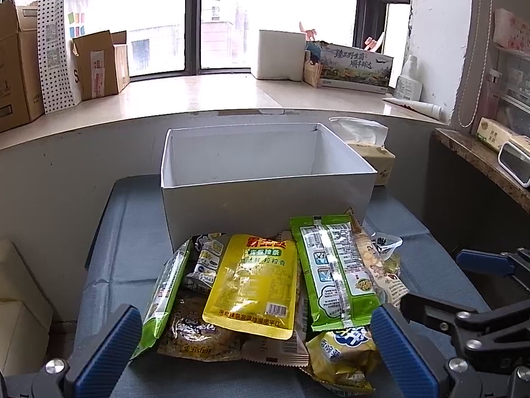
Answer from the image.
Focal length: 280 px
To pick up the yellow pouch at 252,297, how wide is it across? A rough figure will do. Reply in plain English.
Somewhere near 86 mm.
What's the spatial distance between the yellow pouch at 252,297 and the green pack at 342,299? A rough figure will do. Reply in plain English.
Close to 90 mm.
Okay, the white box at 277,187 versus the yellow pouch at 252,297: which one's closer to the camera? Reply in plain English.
I'd say the yellow pouch.
